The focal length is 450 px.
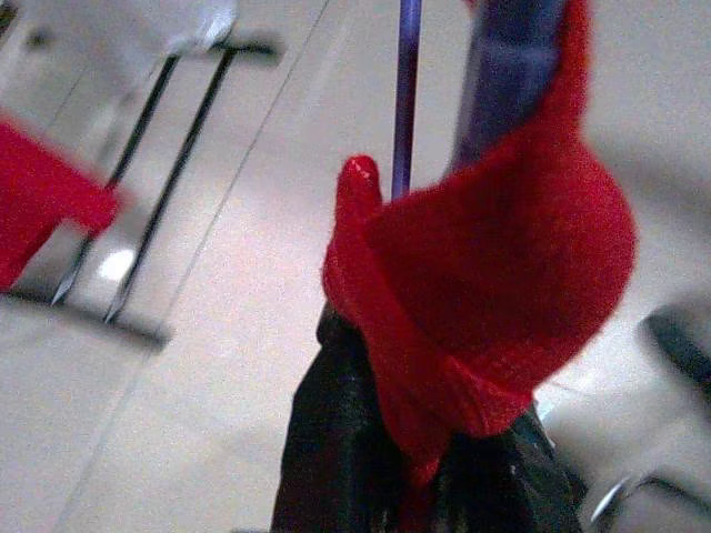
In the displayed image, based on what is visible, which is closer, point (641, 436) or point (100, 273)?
point (641, 436)

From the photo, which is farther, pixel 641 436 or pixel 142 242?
pixel 142 242

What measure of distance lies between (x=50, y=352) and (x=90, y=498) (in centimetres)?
28.1

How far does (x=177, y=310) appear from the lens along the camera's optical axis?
2.753 feet

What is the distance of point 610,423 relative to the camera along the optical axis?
64.7 centimetres

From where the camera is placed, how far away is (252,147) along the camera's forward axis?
34.78 inches

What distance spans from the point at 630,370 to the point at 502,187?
732 millimetres

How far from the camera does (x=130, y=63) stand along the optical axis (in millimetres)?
856

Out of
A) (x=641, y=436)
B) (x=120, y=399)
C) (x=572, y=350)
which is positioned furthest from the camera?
(x=120, y=399)

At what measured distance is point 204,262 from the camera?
850 millimetres

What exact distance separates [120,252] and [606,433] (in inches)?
35.44

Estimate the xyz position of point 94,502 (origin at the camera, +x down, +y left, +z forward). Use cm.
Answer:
(41.5, 47.5, 79.6)

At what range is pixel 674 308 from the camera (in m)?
0.669

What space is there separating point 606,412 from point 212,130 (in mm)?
857

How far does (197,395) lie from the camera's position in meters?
0.799

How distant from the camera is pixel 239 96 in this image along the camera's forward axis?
913 mm

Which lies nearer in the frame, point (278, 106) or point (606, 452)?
point (606, 452)

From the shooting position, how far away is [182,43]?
91.3 cm

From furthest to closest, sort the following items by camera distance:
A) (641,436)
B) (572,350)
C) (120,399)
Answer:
(120,399) → (641,436) → (572,350)

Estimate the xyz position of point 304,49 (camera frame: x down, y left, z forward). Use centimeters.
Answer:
(-44.8, 11.5, 90.9)

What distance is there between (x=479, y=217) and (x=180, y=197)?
0.921 metres

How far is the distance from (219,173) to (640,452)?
0.845 m

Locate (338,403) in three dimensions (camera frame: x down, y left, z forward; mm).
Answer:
(18, 3, 60)
